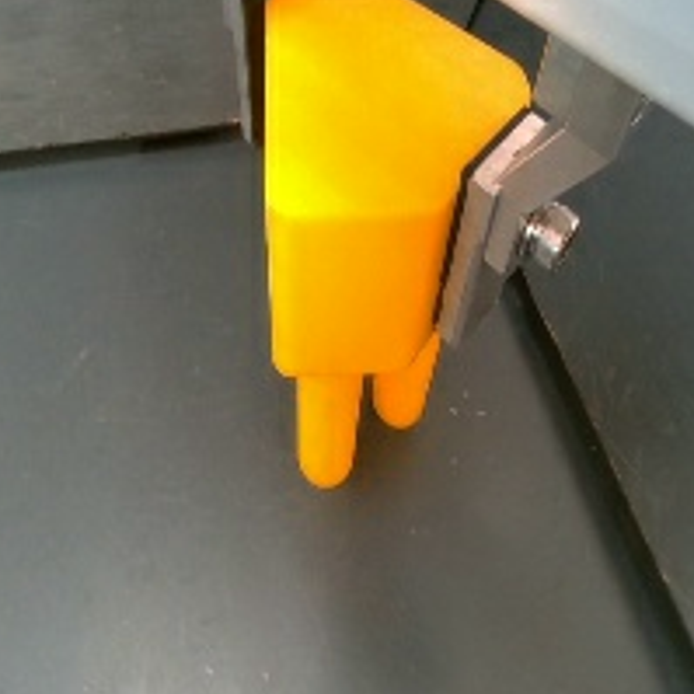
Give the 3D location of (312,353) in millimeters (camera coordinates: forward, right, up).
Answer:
(121, -8, -1)

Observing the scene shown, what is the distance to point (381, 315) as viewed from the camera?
0.116 m

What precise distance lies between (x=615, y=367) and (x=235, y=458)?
0.130m

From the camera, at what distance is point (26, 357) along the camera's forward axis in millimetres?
200

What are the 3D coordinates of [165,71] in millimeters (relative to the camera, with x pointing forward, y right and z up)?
(248, -85, 97)

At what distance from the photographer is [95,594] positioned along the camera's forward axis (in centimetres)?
16.3

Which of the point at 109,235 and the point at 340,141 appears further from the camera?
the point at 109,235

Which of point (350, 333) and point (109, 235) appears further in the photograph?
point (109, 235)

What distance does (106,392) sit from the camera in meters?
0.195

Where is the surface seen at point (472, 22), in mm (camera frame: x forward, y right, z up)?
(273, 64, 124)

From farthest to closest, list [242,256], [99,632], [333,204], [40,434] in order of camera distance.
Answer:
[242,256] > [40,434] > [99,632] > [333,204]

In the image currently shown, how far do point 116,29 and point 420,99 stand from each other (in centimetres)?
18.5

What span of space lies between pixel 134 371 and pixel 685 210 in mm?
197

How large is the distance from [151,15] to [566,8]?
0.743 feet

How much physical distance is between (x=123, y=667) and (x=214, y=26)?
204 millimetres

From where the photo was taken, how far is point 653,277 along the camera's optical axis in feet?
0.609

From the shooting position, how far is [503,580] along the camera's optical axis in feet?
0.567

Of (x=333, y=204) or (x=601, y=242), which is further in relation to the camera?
(x=601, y=242)

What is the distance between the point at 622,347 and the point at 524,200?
0.345 ft

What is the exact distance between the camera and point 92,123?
0.245 metres

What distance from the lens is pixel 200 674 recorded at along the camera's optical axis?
6.11 inches

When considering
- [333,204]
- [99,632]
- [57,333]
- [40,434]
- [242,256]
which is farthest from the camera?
[242,256]

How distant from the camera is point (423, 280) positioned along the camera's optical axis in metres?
0.112
